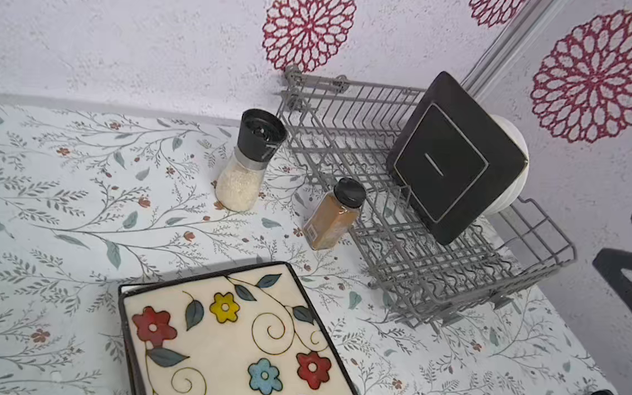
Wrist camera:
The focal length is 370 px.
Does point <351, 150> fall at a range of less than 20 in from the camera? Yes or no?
no
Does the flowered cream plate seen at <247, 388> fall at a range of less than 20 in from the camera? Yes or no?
yes
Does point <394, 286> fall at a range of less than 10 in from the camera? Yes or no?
no
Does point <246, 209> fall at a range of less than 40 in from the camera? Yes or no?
yes
